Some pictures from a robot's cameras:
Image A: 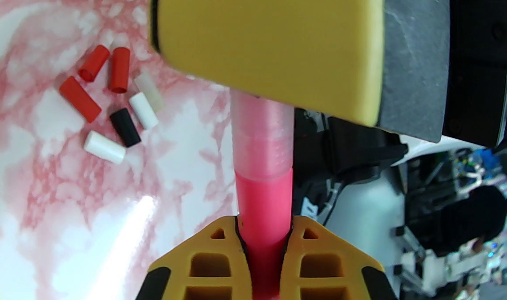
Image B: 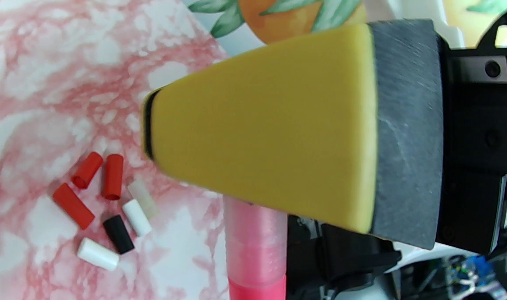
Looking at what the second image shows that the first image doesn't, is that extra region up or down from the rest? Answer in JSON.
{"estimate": "up"}
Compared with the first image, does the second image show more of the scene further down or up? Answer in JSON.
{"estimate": "up"}
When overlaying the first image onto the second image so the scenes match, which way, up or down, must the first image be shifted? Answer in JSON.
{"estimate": "down"}
